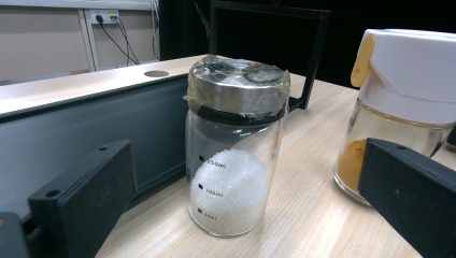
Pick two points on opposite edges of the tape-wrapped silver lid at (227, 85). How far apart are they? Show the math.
Real size ~ 5.1 cm
Edges: (190, 82), (288, 91)
Size in the image = sqrt((288 - 190)**2 + (91 - 82)**2) = 98 px
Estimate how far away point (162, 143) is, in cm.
24.0
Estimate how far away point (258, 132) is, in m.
0.12
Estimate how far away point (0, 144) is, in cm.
21.9
